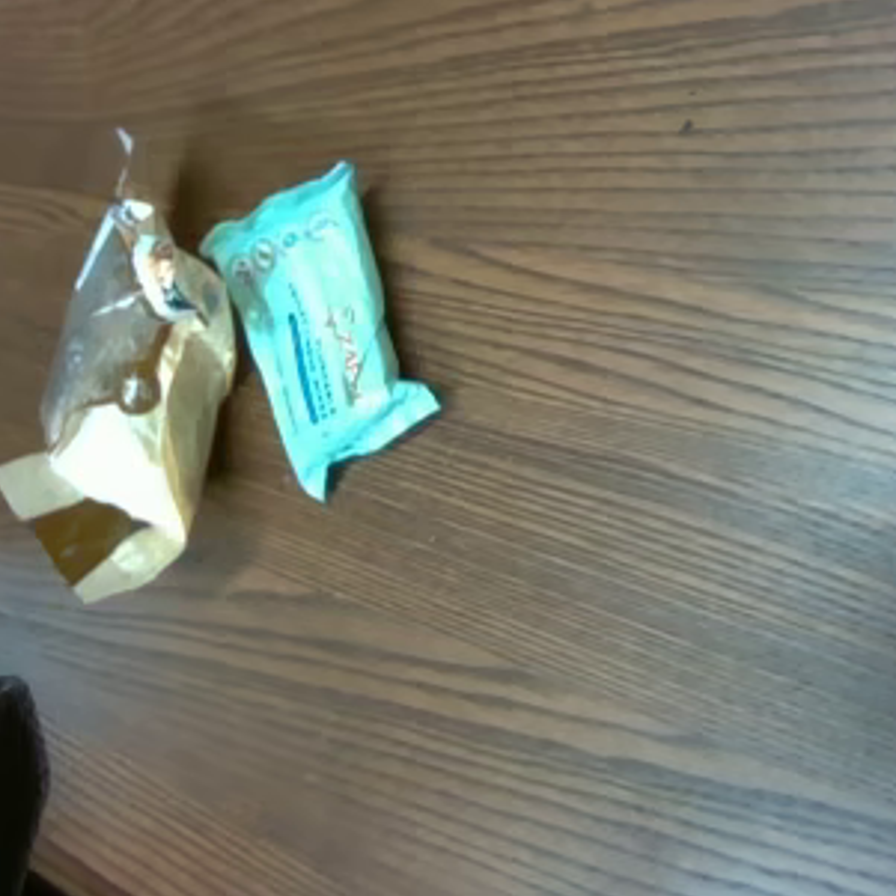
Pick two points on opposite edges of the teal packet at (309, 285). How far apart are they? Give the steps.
Physical span ~ 11.9 cm
Opposite edges: (272, 198), (378, 448)
Span in the image = sqrt((378 - 272)**2 + (448 - 198)**2) = 272 px
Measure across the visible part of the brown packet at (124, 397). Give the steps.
Physical span ~ 7.3 cm
Opposite edges: (53, 367), (211, 435)
Span in the image = sqrt((211 - 53)**2 + (435 - 367)**2) = 172 px
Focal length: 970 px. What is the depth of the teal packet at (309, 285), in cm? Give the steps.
Distance = focal length * physical span / span in the image = 970 * 11.9 / 272 = 42.4 cm
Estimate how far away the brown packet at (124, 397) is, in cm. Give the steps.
Distance = focal length * physical span / span in the image = 970 * 7.3 / 172 = 41.2 cm
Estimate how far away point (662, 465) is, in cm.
36.2
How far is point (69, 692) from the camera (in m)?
0.518
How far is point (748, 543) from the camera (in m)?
0.344
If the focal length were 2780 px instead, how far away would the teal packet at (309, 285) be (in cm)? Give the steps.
Distance = focal length * physical span / span in the image = 2780 * 11.9 / 272 = 121.6 cm
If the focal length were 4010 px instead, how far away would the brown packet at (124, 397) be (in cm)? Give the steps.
Distance = focal length * physical span / span in the image = 4010 * 7.3 / 172 = 170.2 cm
